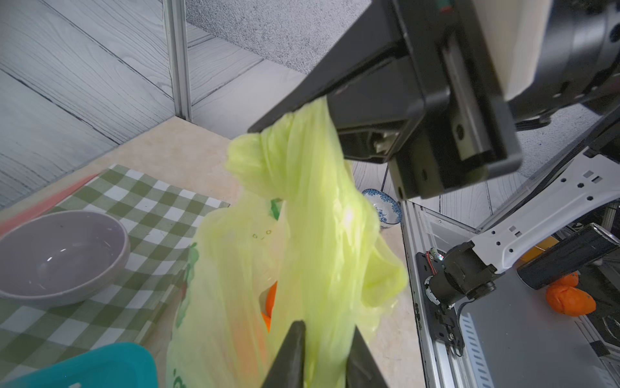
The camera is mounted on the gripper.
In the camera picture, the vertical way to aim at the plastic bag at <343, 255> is up.
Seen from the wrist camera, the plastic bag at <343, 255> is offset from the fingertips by 0.9 cm right.
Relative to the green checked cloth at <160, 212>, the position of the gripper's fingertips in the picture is lower.
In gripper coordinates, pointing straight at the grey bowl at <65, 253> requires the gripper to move down.
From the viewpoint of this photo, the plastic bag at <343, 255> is 7.9 cm away.
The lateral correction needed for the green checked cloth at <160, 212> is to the left.
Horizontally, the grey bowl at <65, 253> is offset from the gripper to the left.
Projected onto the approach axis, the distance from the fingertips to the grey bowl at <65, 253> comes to 15.7 cm.
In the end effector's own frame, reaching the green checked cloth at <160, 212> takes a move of 27.4 cm left, 9.1 cm down and 26.9 cm forward.
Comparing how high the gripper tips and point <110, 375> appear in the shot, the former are higher.
